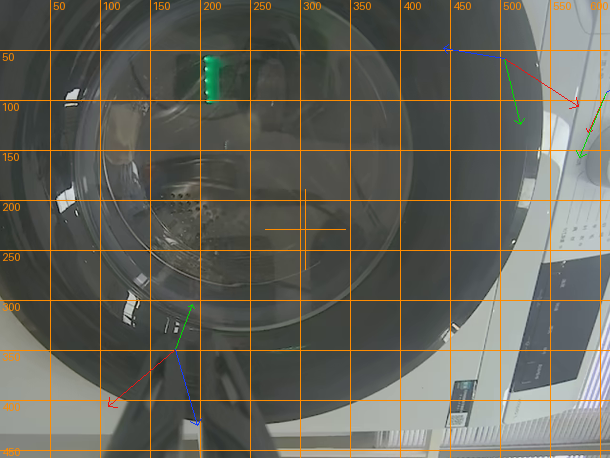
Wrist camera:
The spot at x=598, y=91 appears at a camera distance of 17.3 inches.
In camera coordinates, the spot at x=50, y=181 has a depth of 14.8 inches.
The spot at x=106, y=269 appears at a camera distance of 16.4 inches.
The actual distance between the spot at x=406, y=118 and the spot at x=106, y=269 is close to 11.6 inches.
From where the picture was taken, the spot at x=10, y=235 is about 14.6 inches away.
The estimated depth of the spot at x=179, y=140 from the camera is 16.2 inches.
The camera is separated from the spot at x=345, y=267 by 17.8 inches.
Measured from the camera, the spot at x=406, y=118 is 16.5 inches away.
